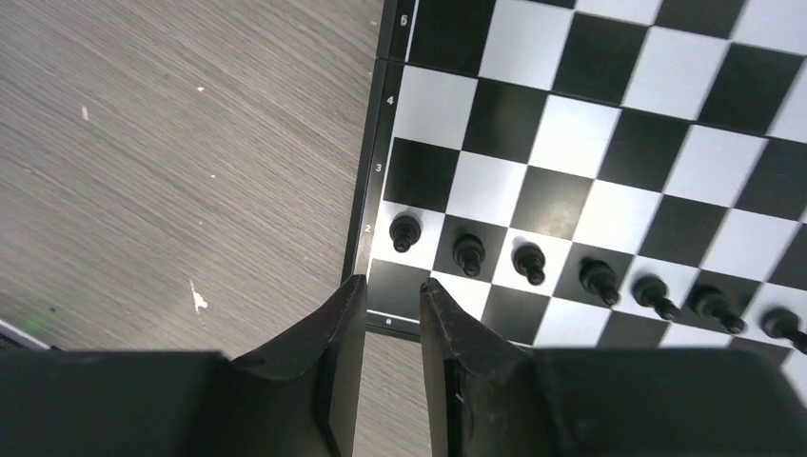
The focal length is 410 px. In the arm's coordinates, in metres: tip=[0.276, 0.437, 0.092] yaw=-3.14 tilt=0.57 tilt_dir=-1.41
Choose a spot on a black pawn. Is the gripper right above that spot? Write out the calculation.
Black pawn: at (648, 289)
Where the gripper would land: (403, 234)
Offset right in the picture ≈ 0.120 m
Offset up in the picture ≈ -0.024 m
Picture right, in the arm's axes = (cos(yaw), sin(yaw)) = (cos(-3.14), sin(-3.14)) = (-1.000, -0.002)
Picture up, in the arm's axes = (-sin(yaw), cos(yaw)) = (0.002, -1.000)
Move = offset right × picture right + offset up × picture up = 0.120 × (-1.000, -0.002) + (-0.024) × (0.002, -1.000) = (-0.120, 0.024) m
Goal = tip + move = (0.276, 0.437) + (-0.120, 0.024) = (0.156, 0.461) m
Length of the move = √((-0.120)² + 0.024²) = 0.122 m
Lined up (within 0.02 m)? 0.122 ≥ 0.02, so no
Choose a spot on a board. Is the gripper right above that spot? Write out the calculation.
Board: at (586, 128)
Where the gripper would land: (403, 234)
Offset right in the picture ≈ 0.080 m
Offset up in the picture ≈ 0.052 m
Picture right, in the arm's axes = (cos(yaw), sin(yaw)) = (cos(-3.14), sin(-3.14)) = (-1.000, -0.002)
Picture up, in the arm's axes = (-sin(yaw), cos(yaw)) = (0.002, -1.000)
Move = offset right × picture right + offset up × picture up = 0.080 × (-1.000, -0.002) + 0.052 × (0.002, -1.000) = (-0.080, -0.052) m
Goal = tip + move = (0.276, 0.437) + (-0.080, -0.052) = (0.196, 0.385) m
Length of the move = √((-0.080)² + (-0.052)²) = 0.095 m
Lined up (within 0.02 m)? 0.095 ≥ 0.02, so no
